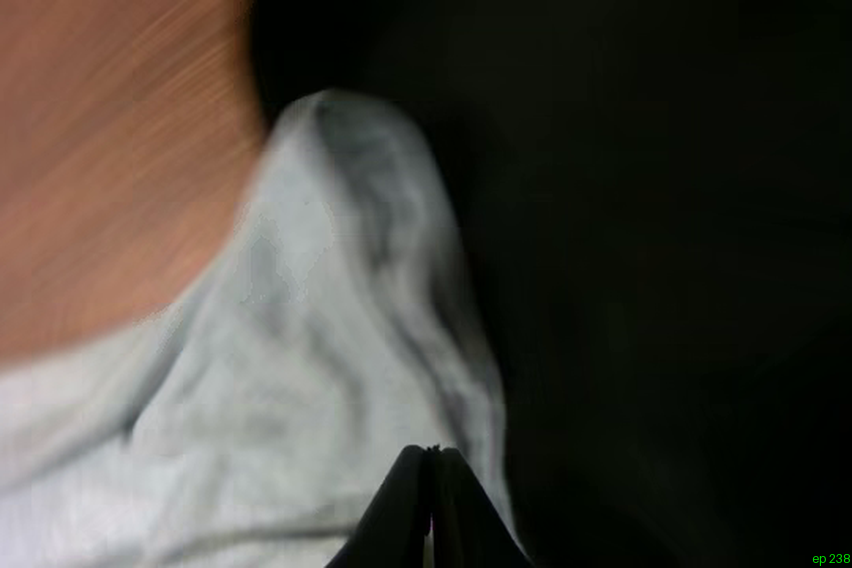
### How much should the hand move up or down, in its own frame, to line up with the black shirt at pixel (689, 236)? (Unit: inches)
up by 1.2

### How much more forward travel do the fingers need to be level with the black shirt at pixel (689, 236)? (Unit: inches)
1.7

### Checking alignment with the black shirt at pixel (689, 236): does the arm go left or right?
right

